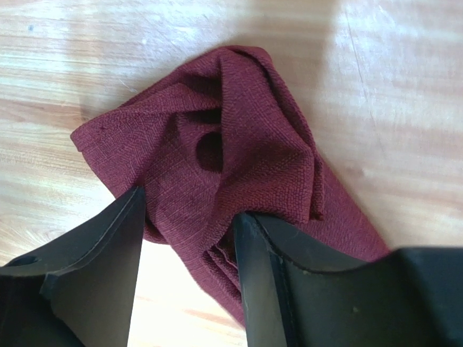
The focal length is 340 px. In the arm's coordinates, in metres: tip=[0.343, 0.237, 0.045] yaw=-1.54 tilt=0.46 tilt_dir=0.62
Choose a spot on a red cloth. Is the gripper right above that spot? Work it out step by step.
Red cloth: pixel (205, 140)
Where the gripper would land: (193, 179)
Error right in the image ~ 0.004 m
Error up in the image ~ 0.017 m
Image right, in the arm's axes = (cos(yaw), sin(yaw)) = (cos(-1.54), sin(-1.54)) = (0.031, -1.000)
Image up, in the arm's axes = (-sin(yaw), cos(yaw)) = (1.000, 0.031)
Move = error right * image right + error up * image up = 0.004 * (0.031, -1.000) + 0.017 * (1.000, 0.031) = (0.017, -0.003) m
New position = tip + move = (0.343, 0.237) + (0.017, -0.003) = (0.360, 0.234) m
Distance to move = sqrt(0.017**2 + (-0.003)**2) = 0.017 m
Lined up (within 0.02 m)? 0.017 < 0.02, so yes
